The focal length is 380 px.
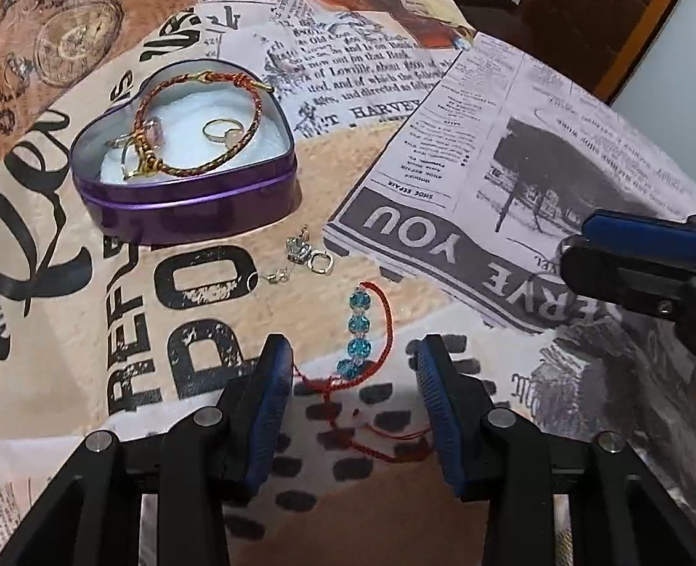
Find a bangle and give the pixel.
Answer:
[199, 125]

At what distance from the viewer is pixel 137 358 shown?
0.383 ft

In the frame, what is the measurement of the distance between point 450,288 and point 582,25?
2030 millimetres

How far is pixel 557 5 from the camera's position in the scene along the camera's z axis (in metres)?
1.334

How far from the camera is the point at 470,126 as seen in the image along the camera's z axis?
0.200m

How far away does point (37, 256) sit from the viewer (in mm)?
152

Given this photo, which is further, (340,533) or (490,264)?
(490,264)

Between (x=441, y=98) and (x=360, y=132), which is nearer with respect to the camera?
(x=360, y=132)

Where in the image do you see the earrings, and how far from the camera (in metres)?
(303,254), 0.154 metres

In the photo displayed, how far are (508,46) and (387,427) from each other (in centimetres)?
31.5

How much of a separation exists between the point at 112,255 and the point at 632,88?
1308 mm

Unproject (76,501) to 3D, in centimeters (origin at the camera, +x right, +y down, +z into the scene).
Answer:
(-5.4, 4.5, 5.1)

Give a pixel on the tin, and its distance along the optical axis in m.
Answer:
(183, 199), 0.130 m

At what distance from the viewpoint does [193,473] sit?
0.062 meters

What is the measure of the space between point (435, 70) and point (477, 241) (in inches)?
5.86

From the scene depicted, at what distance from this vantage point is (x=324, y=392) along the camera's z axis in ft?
0.396

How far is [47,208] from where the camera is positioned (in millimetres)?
165

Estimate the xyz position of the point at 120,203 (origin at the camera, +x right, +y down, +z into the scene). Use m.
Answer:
(-0.088, -0.029, 0.124)

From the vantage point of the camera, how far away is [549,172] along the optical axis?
0.187 metres

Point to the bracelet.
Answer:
(359, 341)
